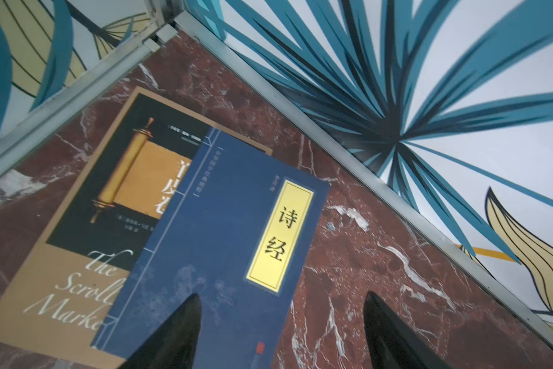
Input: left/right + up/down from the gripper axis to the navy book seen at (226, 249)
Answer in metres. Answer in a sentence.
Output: To center the navy book seen at (226, 249) on the tool axis, the gripper moves 0.049 metres to the left and 0.042 metres down.
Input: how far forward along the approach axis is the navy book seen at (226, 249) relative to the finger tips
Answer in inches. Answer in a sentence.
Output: Along where the gripper points, the separation between its tips and the navy book seen at (226, 249) is 3.0 inches.
